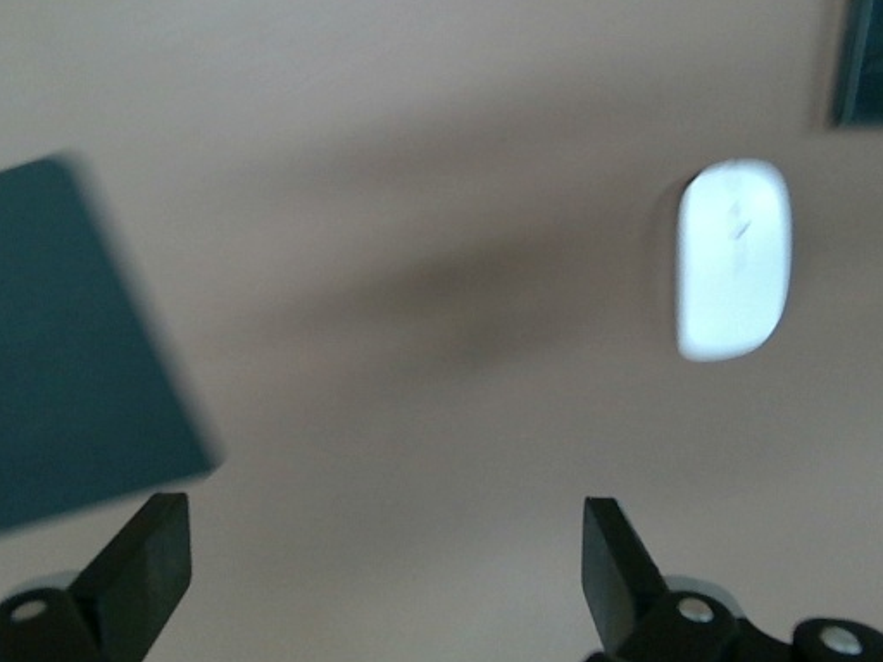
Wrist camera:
Operator: If the mouse swapped spots with whatever lies at the centre of the frame, would the mouse head left or right?
Robot: left
Operator: From the camera's view, if the gripper moved a little leftward, would the space between it and the mouse get larger or smaller?
Robot: larger
